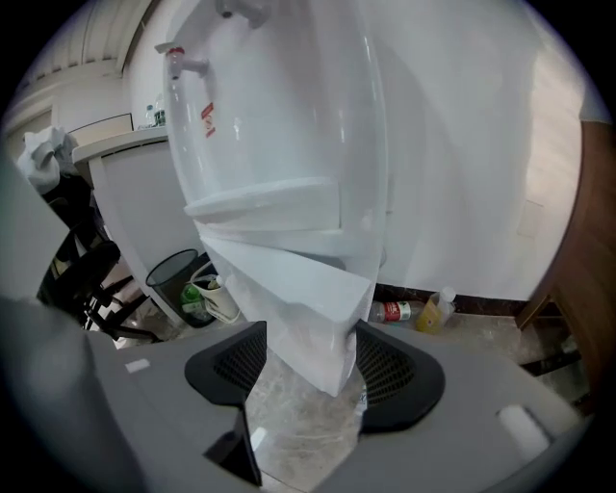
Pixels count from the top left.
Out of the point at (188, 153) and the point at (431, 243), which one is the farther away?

point at (431, 243)

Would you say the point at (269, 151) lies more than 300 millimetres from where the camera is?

No

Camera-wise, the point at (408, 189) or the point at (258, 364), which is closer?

point at (258, 364)

